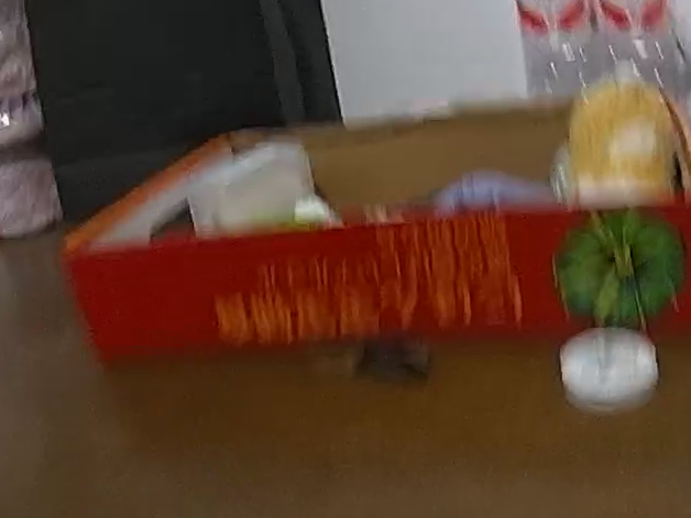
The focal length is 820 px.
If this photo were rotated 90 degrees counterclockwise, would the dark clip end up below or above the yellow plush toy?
below
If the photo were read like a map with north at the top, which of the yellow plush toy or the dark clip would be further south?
the dark clip
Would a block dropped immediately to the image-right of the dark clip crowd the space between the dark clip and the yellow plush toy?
yes
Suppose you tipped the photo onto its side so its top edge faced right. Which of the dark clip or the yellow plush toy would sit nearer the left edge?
the dark clip
